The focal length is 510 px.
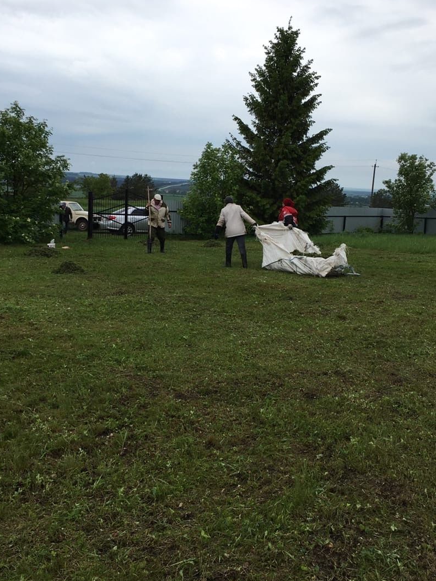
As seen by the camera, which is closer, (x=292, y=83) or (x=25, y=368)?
(x=25, y=368)

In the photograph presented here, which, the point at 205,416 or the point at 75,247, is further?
the point at 75,247

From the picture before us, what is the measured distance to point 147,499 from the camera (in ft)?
9.04

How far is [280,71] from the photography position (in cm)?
2245

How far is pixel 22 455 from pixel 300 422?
1.88m

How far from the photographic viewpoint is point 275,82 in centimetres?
2231

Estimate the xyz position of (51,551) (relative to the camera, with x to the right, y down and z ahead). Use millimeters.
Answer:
(-767, 1202, 2333)

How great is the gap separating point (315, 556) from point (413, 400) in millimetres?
2110

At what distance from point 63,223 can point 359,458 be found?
21.1 m

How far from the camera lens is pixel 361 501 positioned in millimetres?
2794

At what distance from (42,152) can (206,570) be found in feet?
52.3

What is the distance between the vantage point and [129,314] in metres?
6.61

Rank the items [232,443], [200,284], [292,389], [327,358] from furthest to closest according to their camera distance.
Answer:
1. [200,284]
2. [327,358]
3. [292,389]
4. [232,443]

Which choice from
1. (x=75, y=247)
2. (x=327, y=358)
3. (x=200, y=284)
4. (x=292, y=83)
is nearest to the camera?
(x=327, y=358)

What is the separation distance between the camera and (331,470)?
308cm

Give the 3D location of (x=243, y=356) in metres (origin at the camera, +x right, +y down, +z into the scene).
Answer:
(0.25, 0.66, 5.08)

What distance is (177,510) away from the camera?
2.66m

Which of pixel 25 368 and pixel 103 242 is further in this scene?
pixel 103 242

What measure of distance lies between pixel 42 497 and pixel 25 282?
6458 millimetres

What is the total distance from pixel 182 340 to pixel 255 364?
1014mm

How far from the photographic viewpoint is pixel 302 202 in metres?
22.4

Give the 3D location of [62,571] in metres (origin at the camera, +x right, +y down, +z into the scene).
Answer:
(-0.68, 1.23, 2.22)

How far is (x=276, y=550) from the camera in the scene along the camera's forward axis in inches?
94.4
